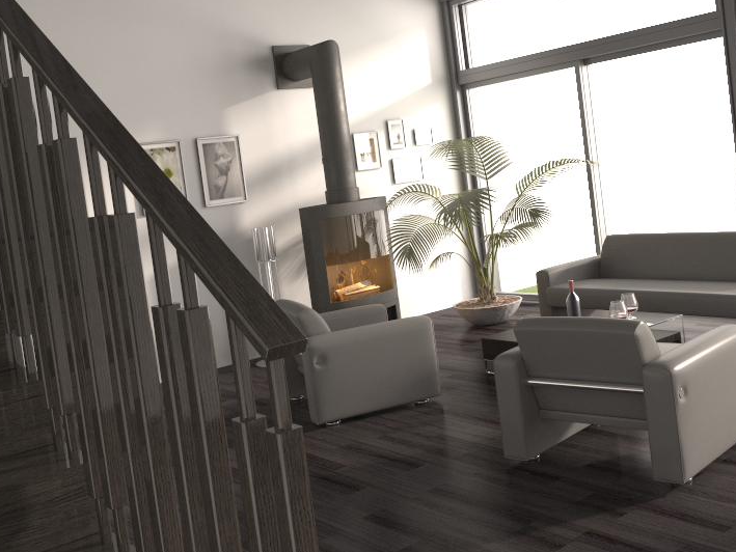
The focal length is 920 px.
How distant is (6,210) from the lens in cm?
251

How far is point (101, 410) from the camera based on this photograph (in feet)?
6.93

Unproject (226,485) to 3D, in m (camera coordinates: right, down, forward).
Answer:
(-0.25, 0.37, 1.68)

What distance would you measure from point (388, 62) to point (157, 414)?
7.31m

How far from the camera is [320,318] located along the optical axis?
18.6 feet

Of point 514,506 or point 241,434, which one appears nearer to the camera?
point 241,434

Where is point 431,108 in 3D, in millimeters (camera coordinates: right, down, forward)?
(634, -1679, 9106)

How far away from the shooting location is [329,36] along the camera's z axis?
27.5ft

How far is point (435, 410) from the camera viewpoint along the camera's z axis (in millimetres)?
5630

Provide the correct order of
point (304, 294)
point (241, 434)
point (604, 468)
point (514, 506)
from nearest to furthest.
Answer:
point (241, 434) < point (514, 506) < point (604, 468) < point (304, 294)

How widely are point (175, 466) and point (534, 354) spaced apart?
2785mm

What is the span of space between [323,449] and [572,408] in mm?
1502

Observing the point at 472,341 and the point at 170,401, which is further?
the point at 472,341

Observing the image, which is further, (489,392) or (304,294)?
(304,294)

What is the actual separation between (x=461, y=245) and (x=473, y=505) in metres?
5.51

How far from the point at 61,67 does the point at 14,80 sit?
11.2 inches

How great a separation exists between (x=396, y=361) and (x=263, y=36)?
3.67 metres

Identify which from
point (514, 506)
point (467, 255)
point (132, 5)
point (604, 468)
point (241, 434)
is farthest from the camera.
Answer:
point (467, 255)

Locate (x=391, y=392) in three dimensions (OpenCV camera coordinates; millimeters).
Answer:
(149, 710, 5692)

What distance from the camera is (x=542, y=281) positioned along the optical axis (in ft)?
23.5

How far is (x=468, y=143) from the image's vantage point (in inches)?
320

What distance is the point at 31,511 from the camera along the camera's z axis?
88.5 inches

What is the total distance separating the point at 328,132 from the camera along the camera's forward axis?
7707 mm
